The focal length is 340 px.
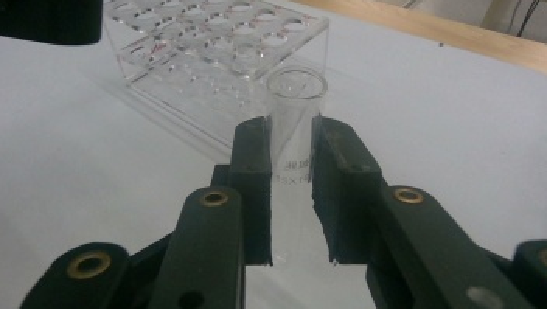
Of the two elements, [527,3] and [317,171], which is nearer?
[317,171]

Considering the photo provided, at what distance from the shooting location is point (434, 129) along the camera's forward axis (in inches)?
9.96

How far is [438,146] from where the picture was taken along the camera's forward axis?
0.794ft

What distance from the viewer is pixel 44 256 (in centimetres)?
18.8

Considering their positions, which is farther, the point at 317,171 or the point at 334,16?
the point at 334,16

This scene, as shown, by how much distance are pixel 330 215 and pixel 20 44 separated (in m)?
0.41

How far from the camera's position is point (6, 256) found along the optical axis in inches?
7.40

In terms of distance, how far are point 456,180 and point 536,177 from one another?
0.173 feet

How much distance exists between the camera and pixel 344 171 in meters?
0.07

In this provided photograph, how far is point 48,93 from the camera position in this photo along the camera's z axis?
0.29 m

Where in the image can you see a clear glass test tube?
[294,131]

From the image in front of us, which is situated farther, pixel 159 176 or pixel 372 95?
pixel 372 95

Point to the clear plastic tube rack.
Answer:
[202,41]

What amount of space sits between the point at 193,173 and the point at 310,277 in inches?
4.03

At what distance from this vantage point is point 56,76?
306mm

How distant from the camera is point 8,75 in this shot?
12.18 inches

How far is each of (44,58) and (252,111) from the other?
0.25m

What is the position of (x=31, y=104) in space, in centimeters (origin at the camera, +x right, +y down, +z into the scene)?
(-20.4, -4.2, 27.9)

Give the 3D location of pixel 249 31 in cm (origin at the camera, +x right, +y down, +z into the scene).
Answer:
(-1.6, -7.9, 21.7)
